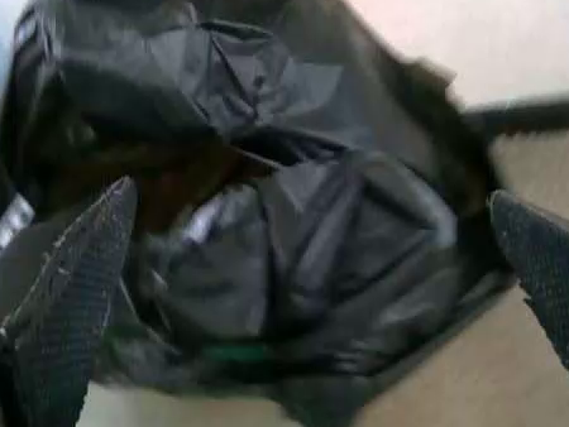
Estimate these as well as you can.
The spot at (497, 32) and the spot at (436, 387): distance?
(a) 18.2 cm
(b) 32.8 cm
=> (b) 32.8 cm
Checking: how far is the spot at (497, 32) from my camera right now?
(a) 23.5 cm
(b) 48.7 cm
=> (b) 48.7 cm
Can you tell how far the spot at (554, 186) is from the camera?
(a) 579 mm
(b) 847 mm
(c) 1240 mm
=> (a) 579 mm
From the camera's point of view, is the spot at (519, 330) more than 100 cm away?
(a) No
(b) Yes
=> (a) No
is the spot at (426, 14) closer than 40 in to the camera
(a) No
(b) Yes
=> (b) Yes
